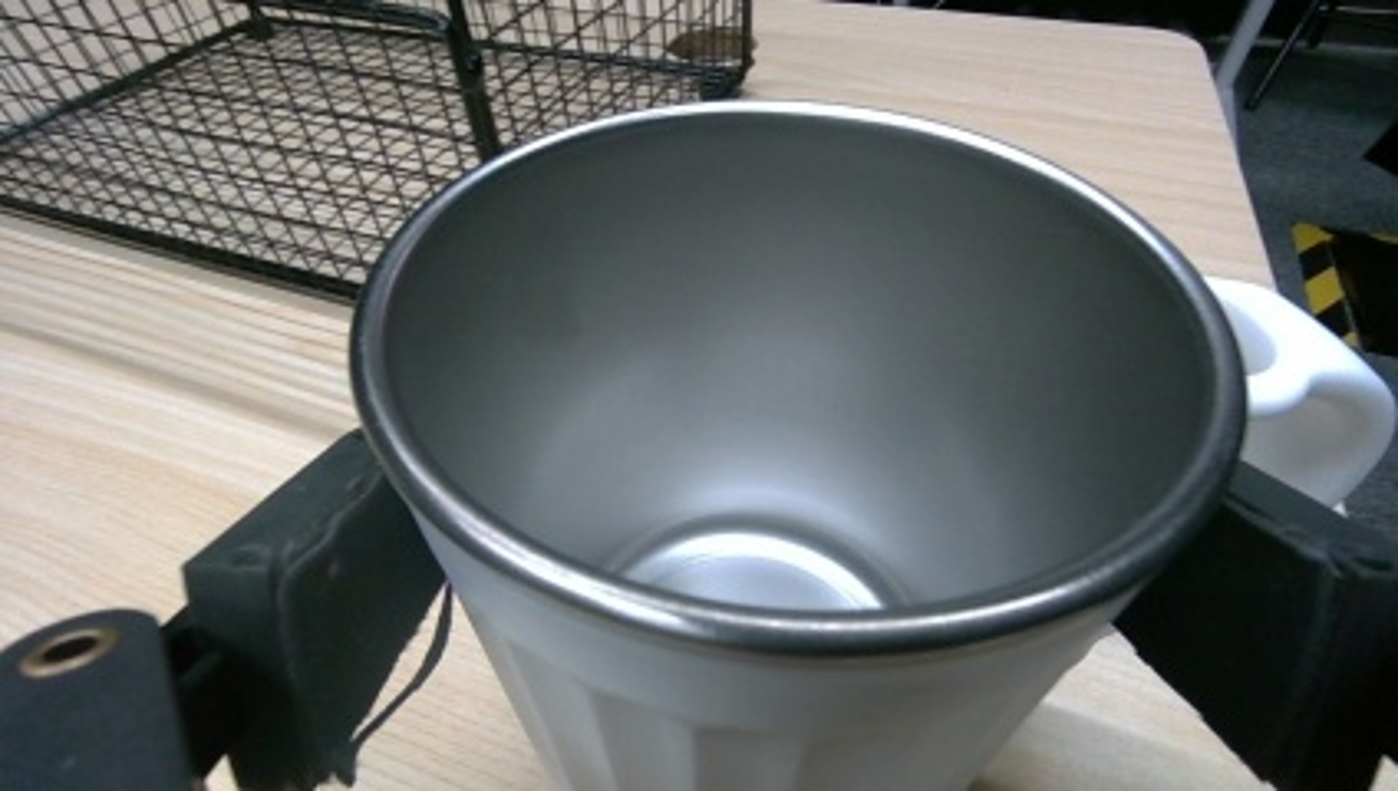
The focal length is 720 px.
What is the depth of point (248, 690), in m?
0.061
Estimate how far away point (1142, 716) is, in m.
0.144
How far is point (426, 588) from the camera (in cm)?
8.0
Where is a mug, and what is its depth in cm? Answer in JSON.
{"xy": [799, 377], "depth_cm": 12.0}
